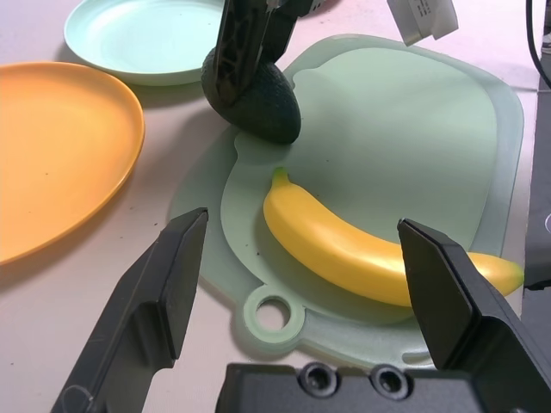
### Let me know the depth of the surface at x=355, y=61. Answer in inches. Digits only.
13.9

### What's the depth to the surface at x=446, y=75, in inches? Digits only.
13.3

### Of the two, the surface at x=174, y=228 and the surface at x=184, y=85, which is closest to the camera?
surface at x=174, y=228

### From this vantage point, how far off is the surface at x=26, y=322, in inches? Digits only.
7.9

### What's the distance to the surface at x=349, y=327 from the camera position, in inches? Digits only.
7.8

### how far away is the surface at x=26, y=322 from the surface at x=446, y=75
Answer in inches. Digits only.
15.8

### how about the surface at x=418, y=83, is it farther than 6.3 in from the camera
Yep.

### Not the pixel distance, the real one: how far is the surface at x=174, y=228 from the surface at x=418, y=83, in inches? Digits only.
12.3

